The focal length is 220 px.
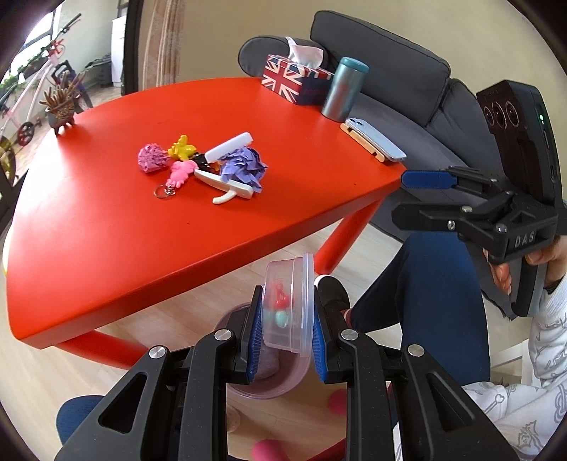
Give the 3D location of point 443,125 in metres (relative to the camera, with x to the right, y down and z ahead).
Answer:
(0.872, -0.636, 0.844)

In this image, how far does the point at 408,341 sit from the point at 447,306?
0.084 metres

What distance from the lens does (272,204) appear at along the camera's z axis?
0.248m

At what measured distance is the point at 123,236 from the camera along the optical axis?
0.581 ft

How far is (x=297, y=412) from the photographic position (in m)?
0.488

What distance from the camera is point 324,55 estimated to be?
2.616ft

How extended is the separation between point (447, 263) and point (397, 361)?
278 millimetres

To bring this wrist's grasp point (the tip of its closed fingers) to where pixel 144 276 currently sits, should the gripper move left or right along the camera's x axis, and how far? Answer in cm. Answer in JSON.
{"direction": "left", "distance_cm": 12.8}

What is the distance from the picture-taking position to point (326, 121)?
0.433 meters

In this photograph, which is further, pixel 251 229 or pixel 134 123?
pixel 134 123

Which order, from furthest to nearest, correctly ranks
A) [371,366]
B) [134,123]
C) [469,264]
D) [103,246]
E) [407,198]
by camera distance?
[407,198], [134,123], [469,264], [103,246], [371,366]

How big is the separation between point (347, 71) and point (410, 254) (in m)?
0.385

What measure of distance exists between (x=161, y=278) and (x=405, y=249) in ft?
1.194

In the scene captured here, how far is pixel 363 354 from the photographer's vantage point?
6.6 cm

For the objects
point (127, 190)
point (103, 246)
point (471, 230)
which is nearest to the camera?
point (471, 230)

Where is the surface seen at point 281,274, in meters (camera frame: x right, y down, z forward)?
(-0.002, 0.016, 0.103)

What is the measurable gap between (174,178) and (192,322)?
0.489 meters

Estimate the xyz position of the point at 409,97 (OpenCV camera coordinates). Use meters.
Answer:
(0.658, -0.764, 0.841)

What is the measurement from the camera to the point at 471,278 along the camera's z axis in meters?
0.228

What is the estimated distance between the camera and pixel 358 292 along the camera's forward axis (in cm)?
75.7

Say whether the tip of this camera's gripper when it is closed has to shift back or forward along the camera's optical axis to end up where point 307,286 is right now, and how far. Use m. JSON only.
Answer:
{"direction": "back", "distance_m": 0.036}

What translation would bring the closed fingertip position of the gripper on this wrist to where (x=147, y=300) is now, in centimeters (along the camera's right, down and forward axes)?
(-13.3, 2.3, 4.2)

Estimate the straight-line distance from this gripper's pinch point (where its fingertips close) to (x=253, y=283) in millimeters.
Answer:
578

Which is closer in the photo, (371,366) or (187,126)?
(371,366)

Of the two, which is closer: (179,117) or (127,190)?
(127,190)

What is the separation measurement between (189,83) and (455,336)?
0.752 meters

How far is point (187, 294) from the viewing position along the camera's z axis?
61.0cm
